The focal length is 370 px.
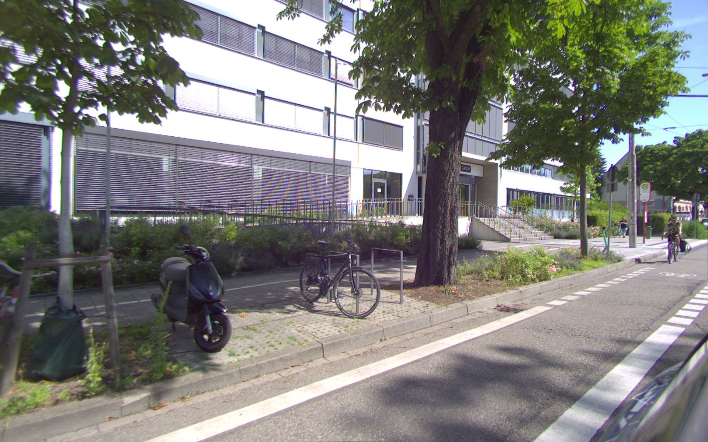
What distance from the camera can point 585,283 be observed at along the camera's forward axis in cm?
894

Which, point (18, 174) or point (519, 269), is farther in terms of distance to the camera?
point (18, 174)

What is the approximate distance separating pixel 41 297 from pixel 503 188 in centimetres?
3341

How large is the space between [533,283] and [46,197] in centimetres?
1402

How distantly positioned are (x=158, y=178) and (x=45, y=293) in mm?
9119

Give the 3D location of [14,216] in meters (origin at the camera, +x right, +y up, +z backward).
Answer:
(-6.76, 0.02, -7.41)

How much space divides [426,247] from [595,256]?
911 centimetres

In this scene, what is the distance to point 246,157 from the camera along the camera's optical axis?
17199mm

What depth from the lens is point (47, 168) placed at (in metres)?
11.4

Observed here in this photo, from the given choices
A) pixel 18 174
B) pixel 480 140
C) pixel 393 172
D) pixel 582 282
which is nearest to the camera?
pixel 582 282

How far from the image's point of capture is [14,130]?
11.0 metres

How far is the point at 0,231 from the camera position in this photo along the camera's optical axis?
7437 mm

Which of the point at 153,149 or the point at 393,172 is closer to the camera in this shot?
the point at 153,149

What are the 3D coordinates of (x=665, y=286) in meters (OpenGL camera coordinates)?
(7.12, -1.52, -8.25)

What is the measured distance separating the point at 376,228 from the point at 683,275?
8552mm

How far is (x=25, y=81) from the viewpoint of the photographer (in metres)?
3.40

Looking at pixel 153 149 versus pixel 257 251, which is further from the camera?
pixel 153 149

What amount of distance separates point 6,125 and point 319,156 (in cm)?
1237

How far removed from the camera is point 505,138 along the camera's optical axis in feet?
49.3

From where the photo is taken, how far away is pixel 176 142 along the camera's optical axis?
1514 centimetres

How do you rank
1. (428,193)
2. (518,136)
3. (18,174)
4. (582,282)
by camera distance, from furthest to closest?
(518,136) > (18,174) > (582,282) > (428,193)

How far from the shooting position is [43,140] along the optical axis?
11301 millimetres

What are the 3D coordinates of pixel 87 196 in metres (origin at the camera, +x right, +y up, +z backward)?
(-9.59, 0.70, -13.44)
